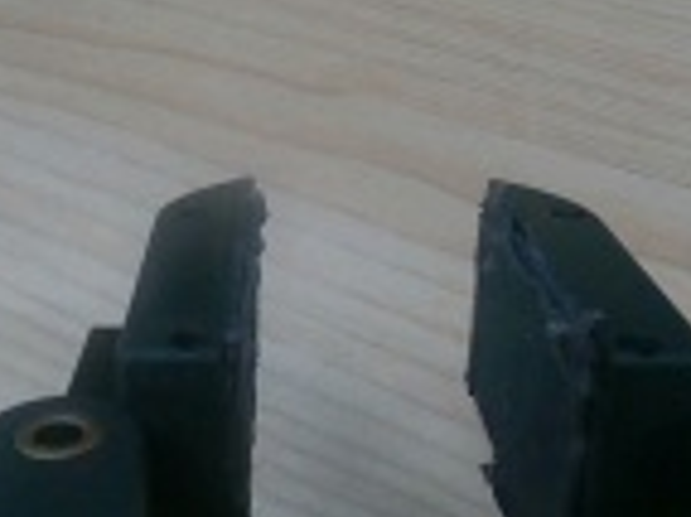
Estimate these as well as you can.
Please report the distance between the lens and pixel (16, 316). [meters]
Pixel (16, 316) sits about 0.175 m away.
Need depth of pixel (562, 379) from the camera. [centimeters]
7.9 cm or so.
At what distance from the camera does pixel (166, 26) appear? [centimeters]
Around 22.2 cm.
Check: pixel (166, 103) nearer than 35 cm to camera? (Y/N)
Y.
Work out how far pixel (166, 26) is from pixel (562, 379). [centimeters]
I'd say 16.4 cm.
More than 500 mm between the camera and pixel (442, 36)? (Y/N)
N.
